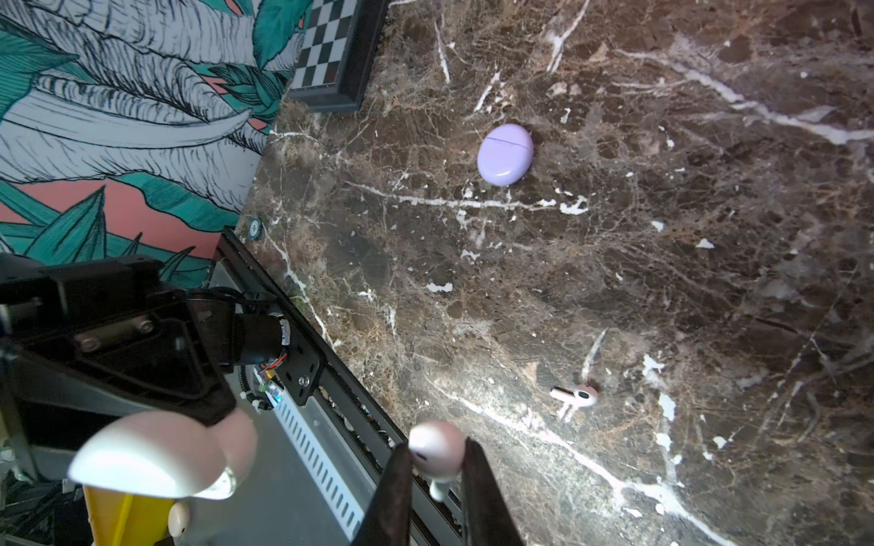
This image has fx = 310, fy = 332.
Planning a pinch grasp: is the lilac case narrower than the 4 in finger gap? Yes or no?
yes

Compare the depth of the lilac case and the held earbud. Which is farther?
the lilac case

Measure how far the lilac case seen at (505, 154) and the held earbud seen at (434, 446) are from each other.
about 9.3 in

